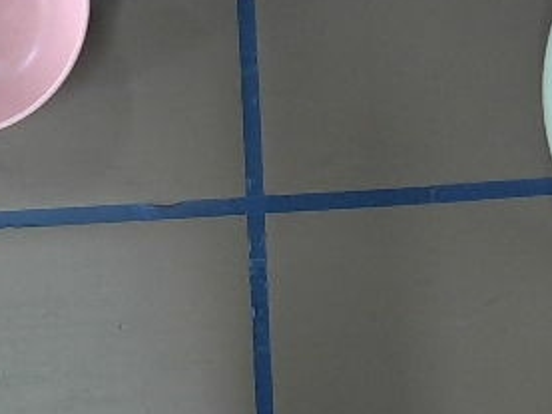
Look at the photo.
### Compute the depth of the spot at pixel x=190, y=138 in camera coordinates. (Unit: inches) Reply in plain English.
Maybe 20.1 inches.

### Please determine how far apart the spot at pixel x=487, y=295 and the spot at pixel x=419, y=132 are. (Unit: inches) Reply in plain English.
~3.9 inches

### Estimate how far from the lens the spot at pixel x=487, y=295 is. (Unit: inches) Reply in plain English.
About 21.1 inches from the camera.

